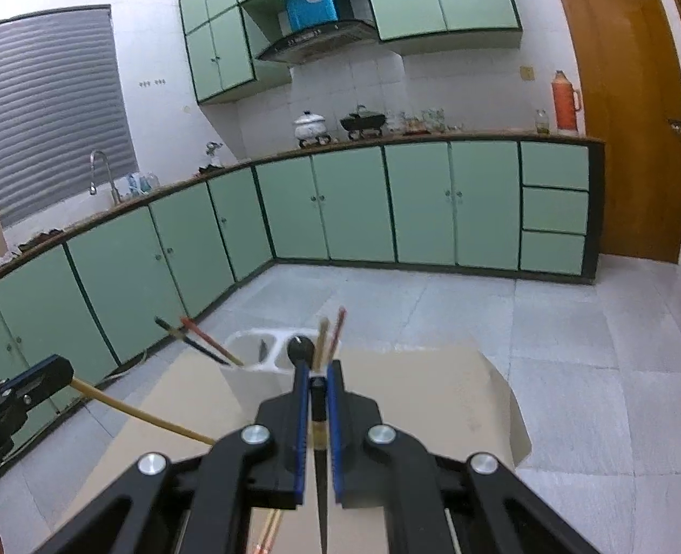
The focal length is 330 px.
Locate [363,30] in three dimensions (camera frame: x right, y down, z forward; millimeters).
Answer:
(161, -1455, 1557)

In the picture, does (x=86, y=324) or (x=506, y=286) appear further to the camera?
(x=506, y=286)

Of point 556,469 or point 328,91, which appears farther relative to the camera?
point 328,91

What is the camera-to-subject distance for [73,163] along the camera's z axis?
1.427 m

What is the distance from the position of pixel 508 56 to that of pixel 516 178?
902mm

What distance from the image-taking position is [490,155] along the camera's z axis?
1.438 meters

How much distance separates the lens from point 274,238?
91.74 inches

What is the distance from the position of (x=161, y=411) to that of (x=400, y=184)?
5.237 feet

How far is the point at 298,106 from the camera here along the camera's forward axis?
7.639 ft

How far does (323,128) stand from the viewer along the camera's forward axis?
2048 mm

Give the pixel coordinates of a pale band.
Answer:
(319, 434)

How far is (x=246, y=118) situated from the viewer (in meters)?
2.570

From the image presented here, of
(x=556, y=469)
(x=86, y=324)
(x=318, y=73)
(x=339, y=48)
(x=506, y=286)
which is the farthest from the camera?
(x=318, y=73)

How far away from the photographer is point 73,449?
909mm

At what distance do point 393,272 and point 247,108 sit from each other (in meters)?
1.894

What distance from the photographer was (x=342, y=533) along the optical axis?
0.264 metres

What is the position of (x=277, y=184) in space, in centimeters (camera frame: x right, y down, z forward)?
(-40.6, -61.5, 210.0)

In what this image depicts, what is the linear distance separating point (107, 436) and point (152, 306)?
0.717 meters
